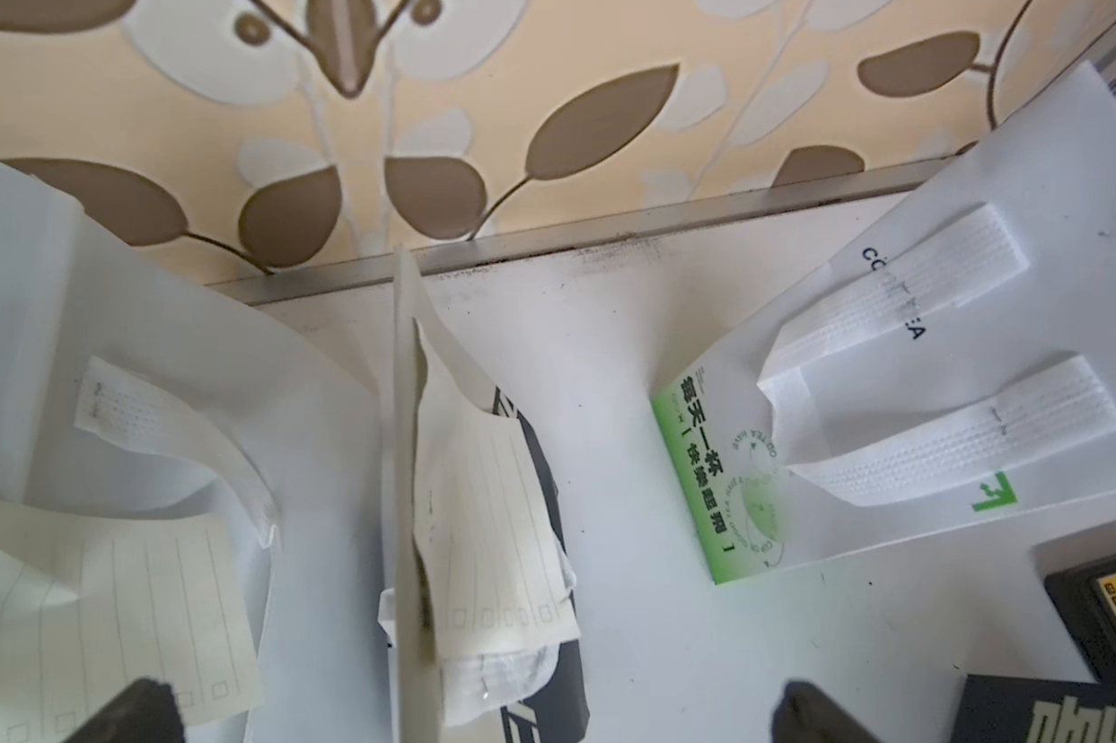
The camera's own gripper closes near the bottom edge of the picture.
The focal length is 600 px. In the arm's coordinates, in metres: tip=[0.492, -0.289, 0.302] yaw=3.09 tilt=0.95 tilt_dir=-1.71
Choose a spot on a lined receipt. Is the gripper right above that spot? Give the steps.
Lined receipt: at (1, 615)
Going straight down, the gripper lands at: (416, 704)
Gap right in the image ≈ -0.122 m
Gap up in the image ≈ 0.022 m
Image right, in the arm's axes = (cos(yaw), sin(yaw)) = (cos(3.09), sin(3.09)) = (-0.999, 0.052)
Image up, in the arm's axes = (-sin(yaw), cos(yaw)) = (-0.052, -0.999)
Move = gap right * image right + gap up * image up = -0.122 * (-0.999, 0.052) + 0.022 * (-0.052, -0.999) = (0.121, -0.028) m
Goal = tip + move = (0.492, -0.289) + (0.121, -0.028) = (0.613, -0.317) m
Distance to move = sqrt(0.121^2 + (-0.028)^2) = 0.124 m
Lined up (within 0.02 m)? 0.124 >= 0.02, so no
